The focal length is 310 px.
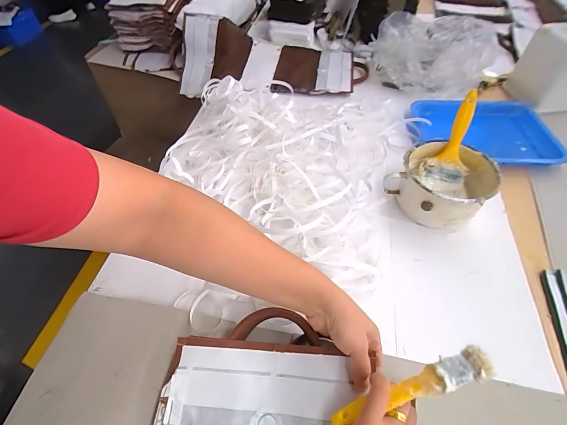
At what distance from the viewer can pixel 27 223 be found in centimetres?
19.1

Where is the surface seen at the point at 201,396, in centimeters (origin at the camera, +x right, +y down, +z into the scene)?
(-9.2, 20.7, 34.4)

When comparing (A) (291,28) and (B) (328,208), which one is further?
(A) (291,28)

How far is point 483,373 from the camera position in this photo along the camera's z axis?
0.863 ft

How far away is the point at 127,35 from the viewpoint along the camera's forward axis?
0.990 metres

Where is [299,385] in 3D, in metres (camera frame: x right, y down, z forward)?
(0.017, 0.193, 0.341)

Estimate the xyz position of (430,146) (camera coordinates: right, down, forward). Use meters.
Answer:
(0.260, -0.117, 0.544)

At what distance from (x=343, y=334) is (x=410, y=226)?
0.295 m

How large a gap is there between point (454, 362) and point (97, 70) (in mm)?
1668

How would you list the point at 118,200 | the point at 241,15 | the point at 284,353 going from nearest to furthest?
the point at 118,200 < the point at 284,353 < the point at 241,15

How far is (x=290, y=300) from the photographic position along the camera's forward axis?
0.324 m

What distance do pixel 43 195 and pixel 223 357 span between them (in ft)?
0.846

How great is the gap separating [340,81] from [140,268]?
28.01 inches

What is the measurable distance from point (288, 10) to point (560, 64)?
0.703m

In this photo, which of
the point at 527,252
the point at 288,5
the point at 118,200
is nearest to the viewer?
the point at 118,200

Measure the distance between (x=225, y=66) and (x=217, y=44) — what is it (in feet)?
0.208

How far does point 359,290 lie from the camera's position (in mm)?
439

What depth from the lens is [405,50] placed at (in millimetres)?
803

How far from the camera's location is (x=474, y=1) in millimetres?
1080

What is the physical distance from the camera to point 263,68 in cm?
98.0

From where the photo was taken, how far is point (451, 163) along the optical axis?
540 millimetres

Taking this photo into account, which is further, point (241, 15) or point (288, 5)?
point (241, 15)

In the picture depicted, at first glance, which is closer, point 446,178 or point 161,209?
point 161,209
